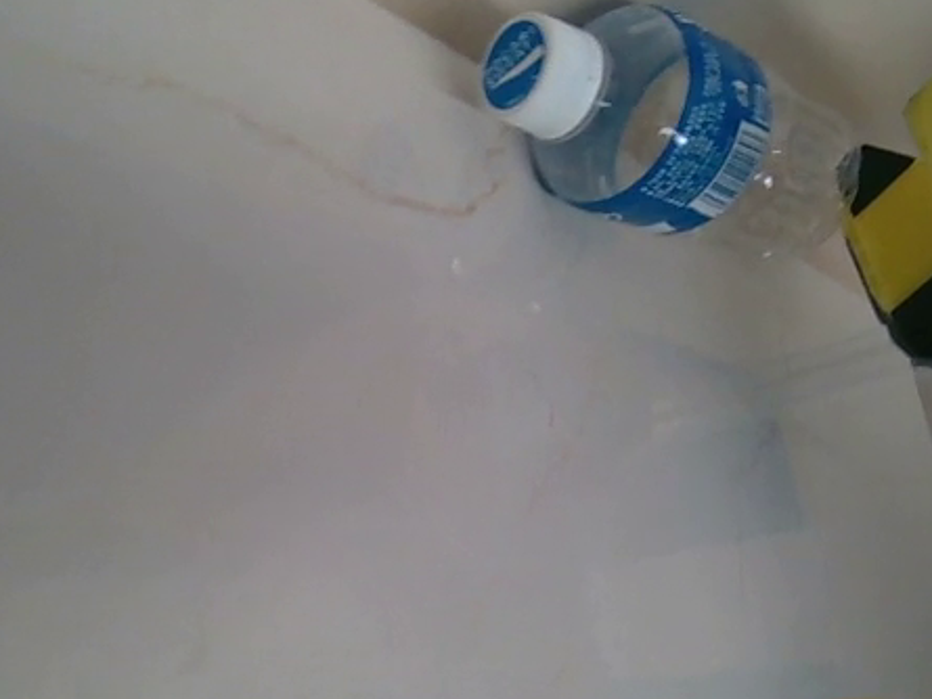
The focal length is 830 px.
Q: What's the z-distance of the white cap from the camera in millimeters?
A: 240 mm
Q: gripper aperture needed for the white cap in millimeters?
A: 36 mm
